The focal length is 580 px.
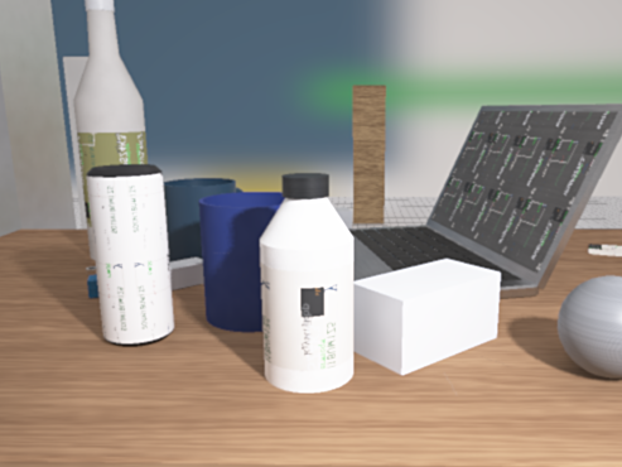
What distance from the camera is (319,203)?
359mm

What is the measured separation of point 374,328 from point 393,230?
15.45 inches

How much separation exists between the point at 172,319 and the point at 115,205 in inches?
4.08

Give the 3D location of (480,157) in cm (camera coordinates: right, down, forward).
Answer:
(22.0, -9.9, 74.4)

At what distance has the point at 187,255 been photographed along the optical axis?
2.099ft

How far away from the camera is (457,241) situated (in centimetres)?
71.4

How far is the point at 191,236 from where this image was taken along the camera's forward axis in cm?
63.4

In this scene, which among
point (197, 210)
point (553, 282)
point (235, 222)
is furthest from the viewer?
point (197, 210)

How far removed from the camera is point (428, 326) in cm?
39.3

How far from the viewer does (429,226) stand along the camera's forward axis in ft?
2.651

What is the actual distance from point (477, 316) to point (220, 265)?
0.203m

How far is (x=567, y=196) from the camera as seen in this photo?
1.781 ft

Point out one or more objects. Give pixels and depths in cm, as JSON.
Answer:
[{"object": "can", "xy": [131, 253], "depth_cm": 42.5}, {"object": "bottle", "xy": [307, 289], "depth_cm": 35.1}, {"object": "block", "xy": [424, 313], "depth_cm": 38.9}]

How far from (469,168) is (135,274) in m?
0.487

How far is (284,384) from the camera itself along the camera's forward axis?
36.9 cm

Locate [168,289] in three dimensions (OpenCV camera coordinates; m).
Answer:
(-0.110, 0.044, 0.454)

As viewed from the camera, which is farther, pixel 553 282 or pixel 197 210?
pixel 197 210
